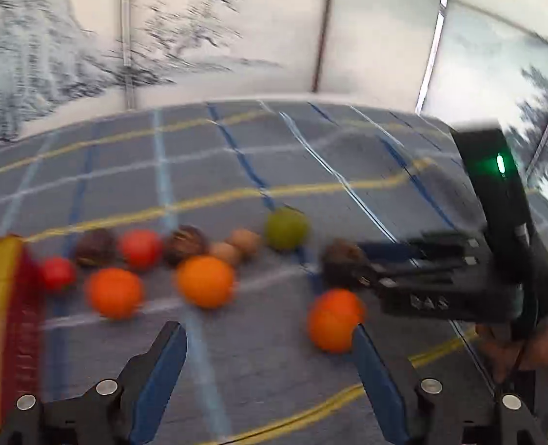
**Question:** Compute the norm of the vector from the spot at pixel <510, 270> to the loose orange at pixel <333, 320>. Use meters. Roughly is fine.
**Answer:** 0.11 m.

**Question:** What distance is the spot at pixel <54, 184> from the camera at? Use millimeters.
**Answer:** 306 mm.

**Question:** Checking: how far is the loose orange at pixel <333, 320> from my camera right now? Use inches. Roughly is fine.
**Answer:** 7 in.

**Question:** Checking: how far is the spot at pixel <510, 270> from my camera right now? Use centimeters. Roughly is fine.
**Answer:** 12 cm.

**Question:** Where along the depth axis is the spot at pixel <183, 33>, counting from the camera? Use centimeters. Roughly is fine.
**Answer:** 57 cm.

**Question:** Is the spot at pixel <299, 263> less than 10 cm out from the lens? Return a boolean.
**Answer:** False

